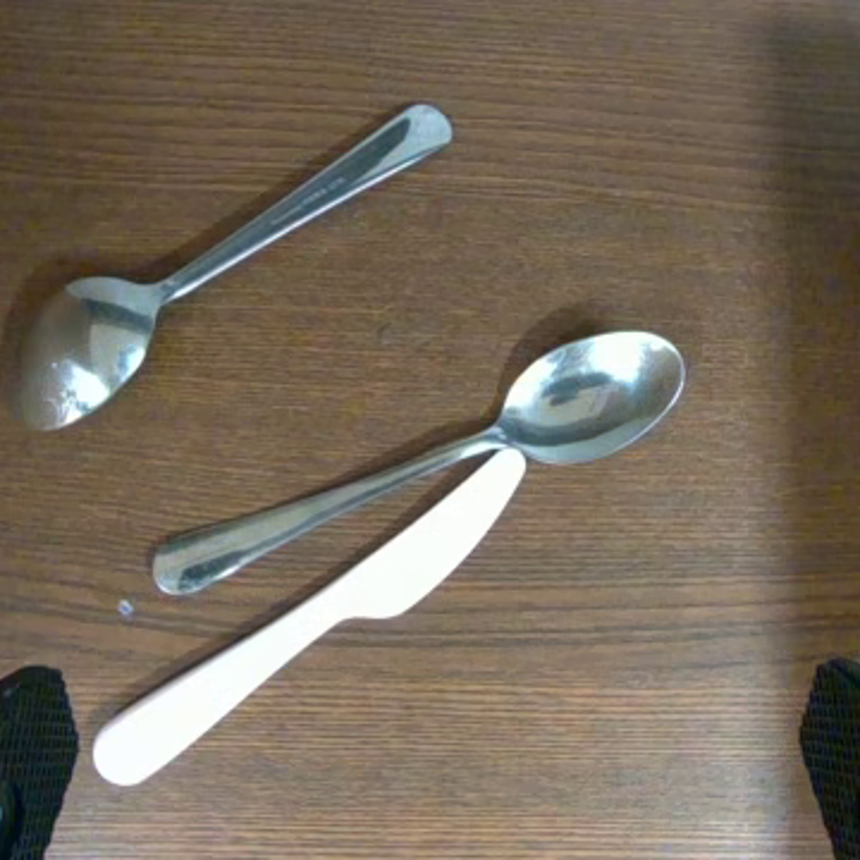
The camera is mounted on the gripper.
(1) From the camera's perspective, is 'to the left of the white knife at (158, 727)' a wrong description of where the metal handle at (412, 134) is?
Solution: yes
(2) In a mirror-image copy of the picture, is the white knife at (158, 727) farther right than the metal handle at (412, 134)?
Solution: yes
